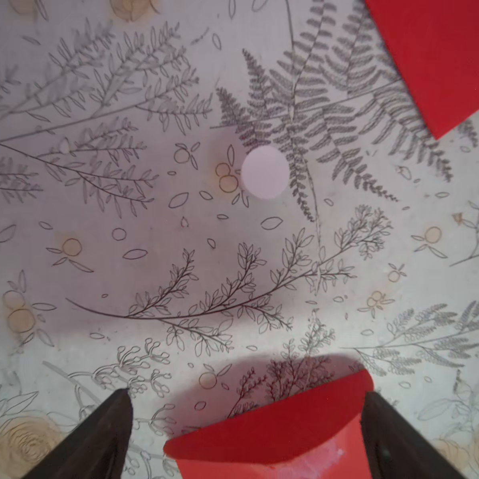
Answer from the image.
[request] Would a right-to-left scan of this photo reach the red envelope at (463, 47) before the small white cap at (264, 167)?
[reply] Yes.
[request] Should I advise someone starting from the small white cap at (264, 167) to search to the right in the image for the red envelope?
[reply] Yes.
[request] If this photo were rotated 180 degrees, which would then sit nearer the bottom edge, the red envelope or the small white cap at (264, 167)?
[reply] The red envelope.
